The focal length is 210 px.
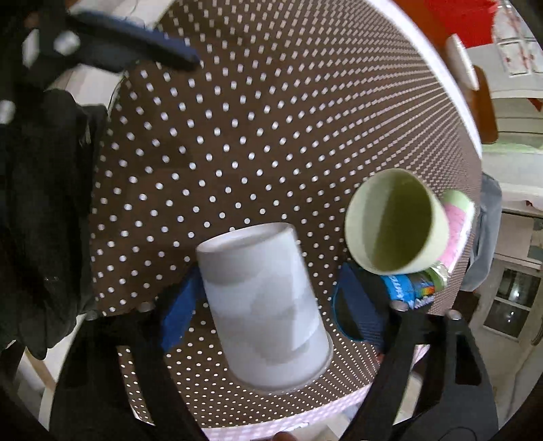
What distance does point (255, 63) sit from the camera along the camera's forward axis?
9.7 cm

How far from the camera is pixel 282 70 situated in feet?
0.34

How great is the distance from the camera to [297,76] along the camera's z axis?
10.8cm
